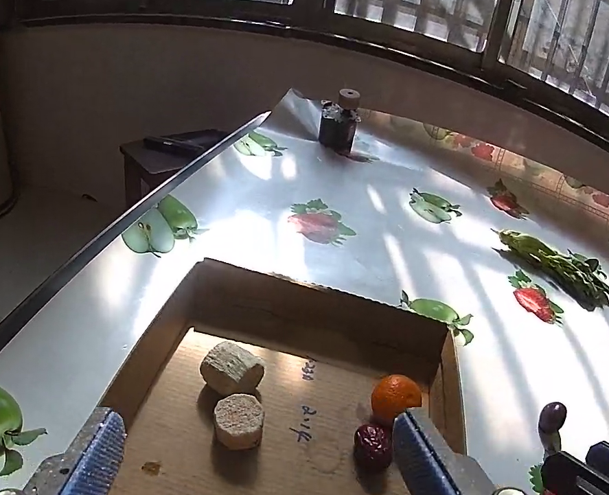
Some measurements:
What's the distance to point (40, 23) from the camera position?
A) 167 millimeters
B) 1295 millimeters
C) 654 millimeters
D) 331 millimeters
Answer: B)
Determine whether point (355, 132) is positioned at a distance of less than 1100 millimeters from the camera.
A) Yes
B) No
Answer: A)
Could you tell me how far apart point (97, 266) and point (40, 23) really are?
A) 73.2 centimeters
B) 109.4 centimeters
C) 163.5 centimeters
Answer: C)
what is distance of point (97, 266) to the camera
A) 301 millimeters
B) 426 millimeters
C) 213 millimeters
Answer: A)
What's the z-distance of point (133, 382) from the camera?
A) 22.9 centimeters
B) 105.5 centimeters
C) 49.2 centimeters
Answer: A)
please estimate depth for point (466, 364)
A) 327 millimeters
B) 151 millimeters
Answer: A)
